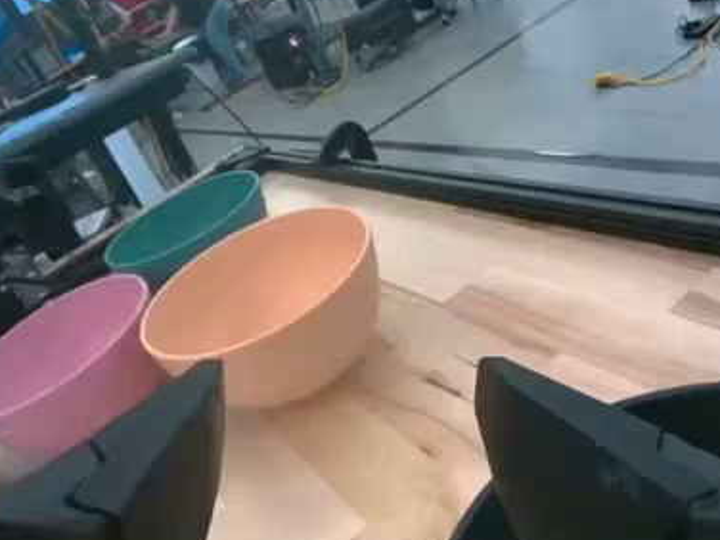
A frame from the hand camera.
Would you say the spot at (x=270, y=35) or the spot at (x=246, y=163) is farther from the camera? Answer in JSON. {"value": "spot at (x=270, y=35)"}
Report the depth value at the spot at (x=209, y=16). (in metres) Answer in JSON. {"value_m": 3.64}
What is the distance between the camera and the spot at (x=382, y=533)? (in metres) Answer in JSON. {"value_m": 0.28}
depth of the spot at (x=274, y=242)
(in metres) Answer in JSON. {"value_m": 0.43}
